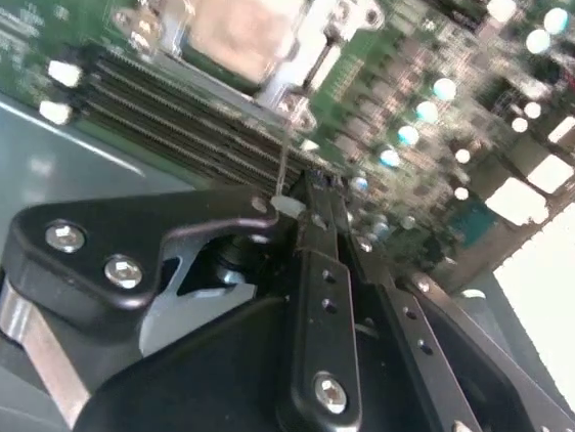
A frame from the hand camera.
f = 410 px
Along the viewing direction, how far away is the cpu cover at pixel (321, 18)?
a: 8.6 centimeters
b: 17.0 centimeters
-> b
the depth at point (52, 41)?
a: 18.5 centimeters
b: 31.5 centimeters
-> a
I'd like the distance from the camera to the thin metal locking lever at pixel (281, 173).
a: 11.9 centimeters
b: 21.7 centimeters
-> b
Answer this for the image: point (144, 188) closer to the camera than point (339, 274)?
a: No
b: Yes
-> a
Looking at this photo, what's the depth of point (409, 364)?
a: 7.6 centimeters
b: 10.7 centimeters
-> a
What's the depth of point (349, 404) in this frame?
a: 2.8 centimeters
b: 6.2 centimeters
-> b
